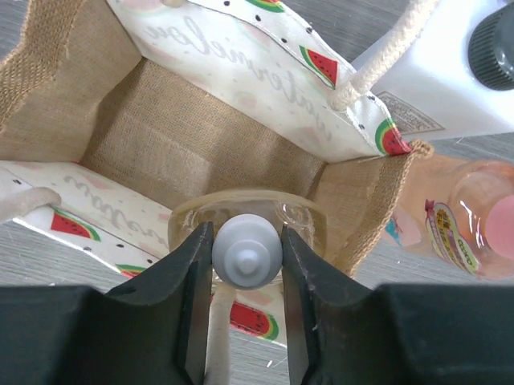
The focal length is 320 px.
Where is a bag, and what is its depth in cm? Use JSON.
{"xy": [113, 134], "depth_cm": 29.5}
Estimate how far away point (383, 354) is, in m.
0.04
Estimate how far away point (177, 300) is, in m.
0.07
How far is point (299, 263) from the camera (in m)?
0.10
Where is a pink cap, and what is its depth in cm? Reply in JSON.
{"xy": [499, 234], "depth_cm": 13.9}
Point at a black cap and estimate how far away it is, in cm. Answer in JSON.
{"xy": [491, 43], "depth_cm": 13.5}
